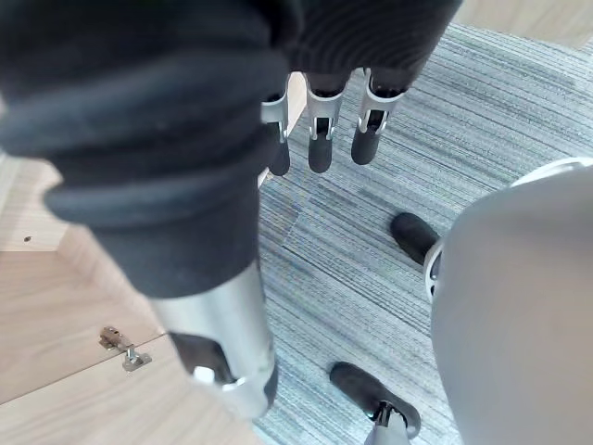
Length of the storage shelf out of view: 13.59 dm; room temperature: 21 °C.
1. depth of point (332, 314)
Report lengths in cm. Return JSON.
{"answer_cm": 59.2}
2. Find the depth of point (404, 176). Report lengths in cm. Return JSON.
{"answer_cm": 57.2}
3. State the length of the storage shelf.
13.59 dm
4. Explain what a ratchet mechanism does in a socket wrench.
It lets the handle swing back freely while turning the fastener in only one direction.
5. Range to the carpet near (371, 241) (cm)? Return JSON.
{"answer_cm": 58.1}
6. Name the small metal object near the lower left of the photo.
It looks like a metal cabinet hinge attached to pale wood.
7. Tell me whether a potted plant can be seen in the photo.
No, there's no potted plant.
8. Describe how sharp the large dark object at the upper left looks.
Blurry and out of focus.
